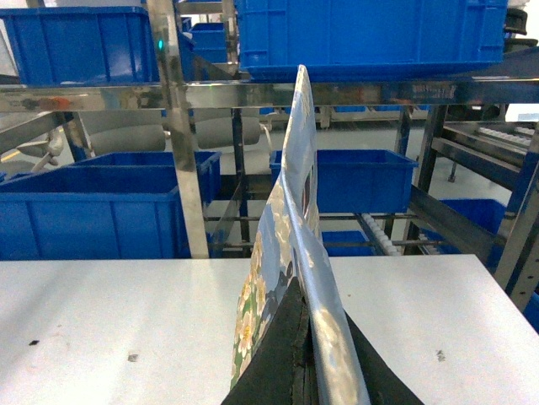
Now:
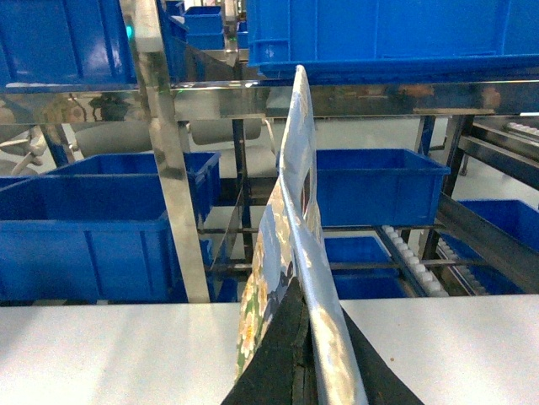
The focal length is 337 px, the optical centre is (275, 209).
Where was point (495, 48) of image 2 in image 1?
[413, 57]
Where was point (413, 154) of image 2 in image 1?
[391, 154]
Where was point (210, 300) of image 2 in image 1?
[210, 257]
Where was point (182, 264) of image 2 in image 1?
[187, 224]
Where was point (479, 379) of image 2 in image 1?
[416, 309]
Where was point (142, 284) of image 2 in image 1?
[154, 248]
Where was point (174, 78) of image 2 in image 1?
[185, 79]
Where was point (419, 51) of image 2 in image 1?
[361, 58]
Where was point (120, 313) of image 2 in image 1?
[136, 265]
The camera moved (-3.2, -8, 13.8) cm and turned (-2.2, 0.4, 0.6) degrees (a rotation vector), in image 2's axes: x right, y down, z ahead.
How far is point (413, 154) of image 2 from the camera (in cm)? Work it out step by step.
Match in image 1: (391, 154)
Lens distortion: small
Without the rotation = (391, 154) rotated by (2.2, -0.4, -0.6) degrees = (389, 140)
Parallax in x = 389 - 413 = -24 px
Pixels from centre = 389 - 275 = 114 px
Depth = (focal length * move right - pixels from centre * move ahead) / parallax = (337 * (-3.2) - 114 * 13.8) / (-24) = (-1078.4 - 1573.2) / (-24) = -2651.6 / (-24) = 110.5 cm
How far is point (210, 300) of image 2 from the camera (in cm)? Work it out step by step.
Match in image 1: (210, 257)
Lens distortion: small
Without the rotation = (210, 257) rotated by (2.2, -0.4, -0.6) degrees = (208, 245)
Parallax in y = 245 - 300 = -55 px
Pixels from centre = 245 - 209 = 36 px
Depth = (focal length * move down - pixels from centre * move ahead) / parallax = (337 * (-8) - 36 * 13.8) / (-55) = (-2696 - 496.8) / (-55) = -3192.8 / (-55) = 58.1 cm
